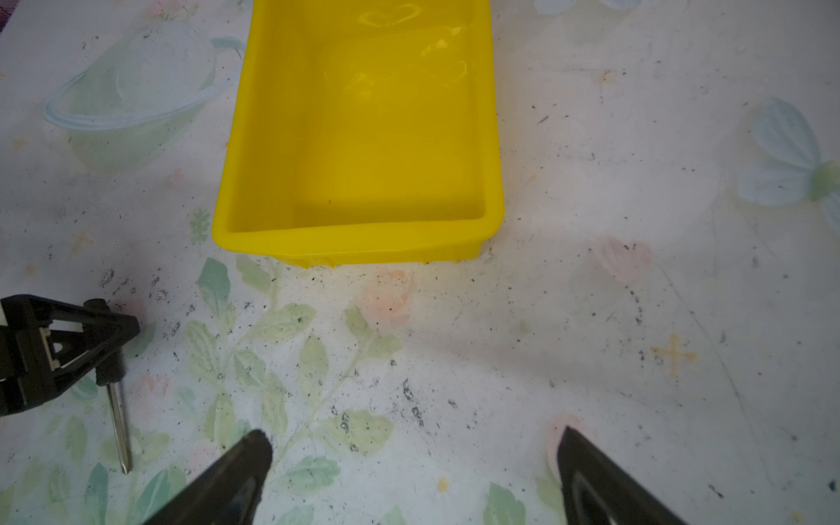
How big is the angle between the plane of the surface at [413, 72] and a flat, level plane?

Roughly 1 deg.

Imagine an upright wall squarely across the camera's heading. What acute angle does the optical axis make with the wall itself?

Roughly 18 deg.

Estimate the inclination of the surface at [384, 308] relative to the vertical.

Roughly 90 deg.

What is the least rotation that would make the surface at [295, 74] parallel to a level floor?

Roughly 88 deg.

